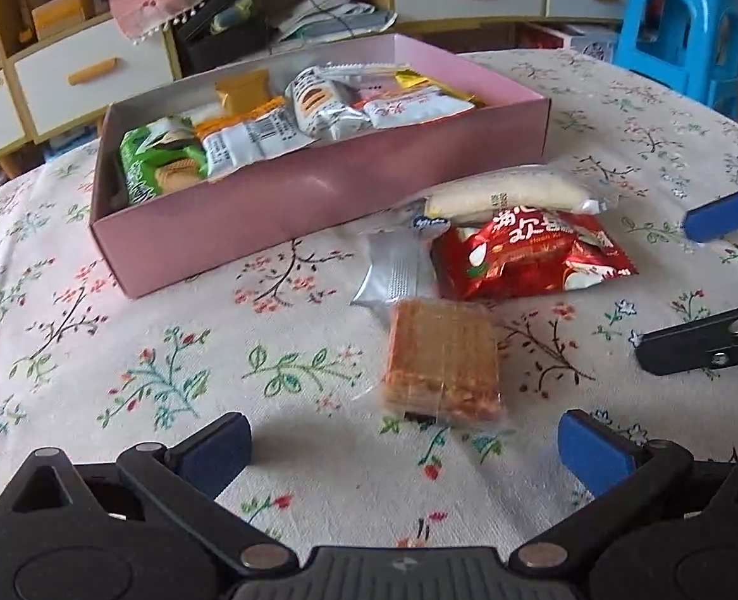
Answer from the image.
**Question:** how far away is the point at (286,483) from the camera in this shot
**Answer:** The point at (286,483) is at a depth of 13.8 cm.

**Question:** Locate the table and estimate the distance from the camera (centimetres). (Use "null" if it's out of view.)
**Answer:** (91,360), 18.1 cm

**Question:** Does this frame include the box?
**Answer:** yes

